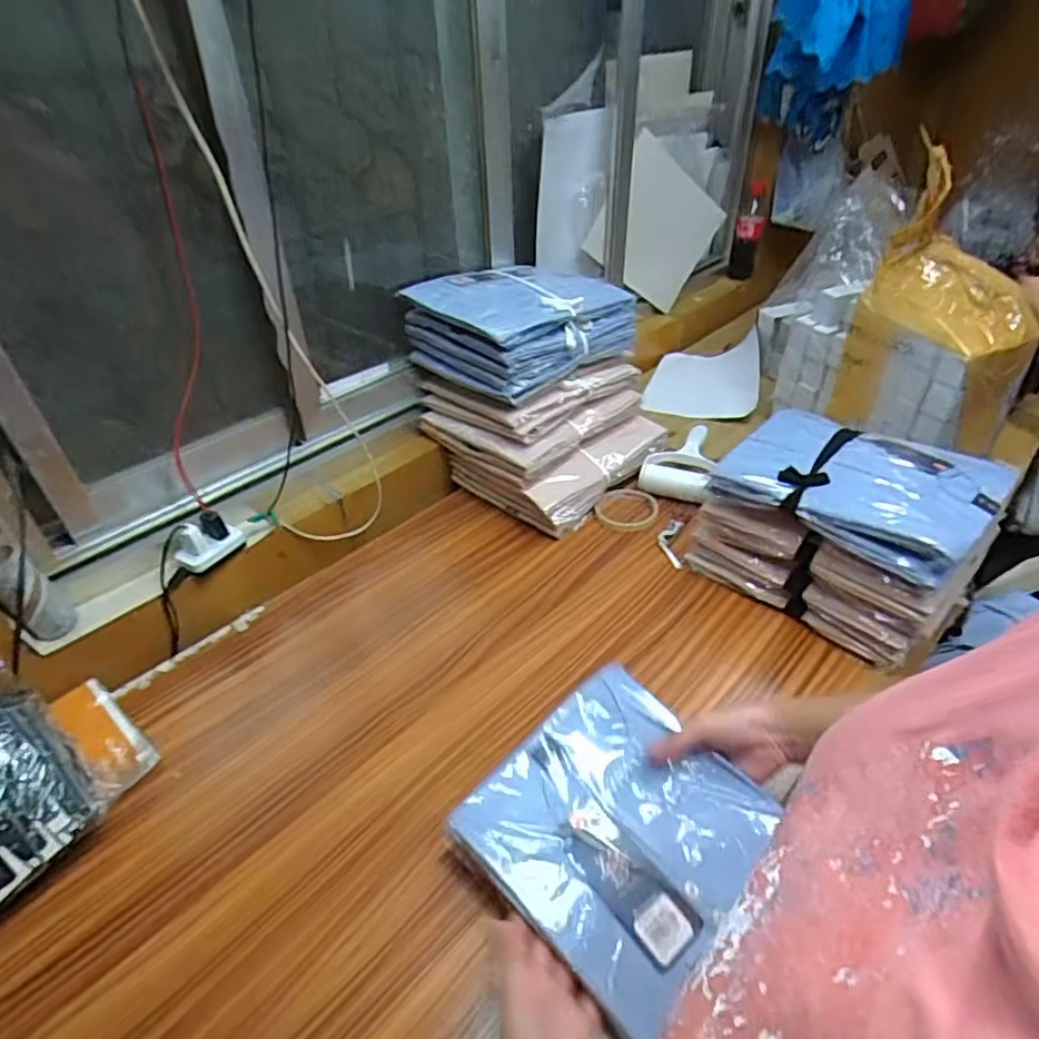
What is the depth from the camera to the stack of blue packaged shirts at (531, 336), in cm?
87.4
